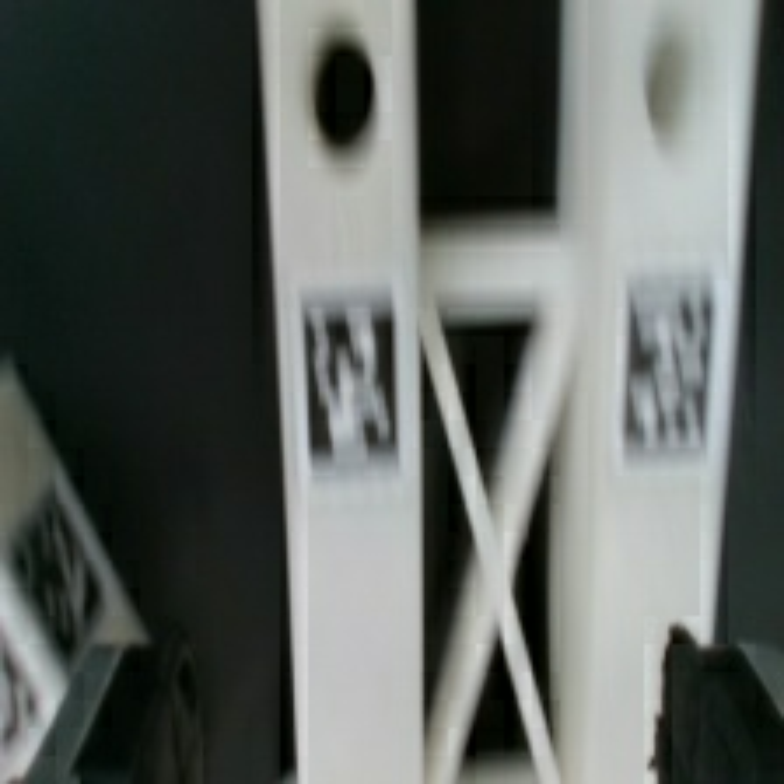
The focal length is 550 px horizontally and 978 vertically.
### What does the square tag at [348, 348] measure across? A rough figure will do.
2 centimetres.

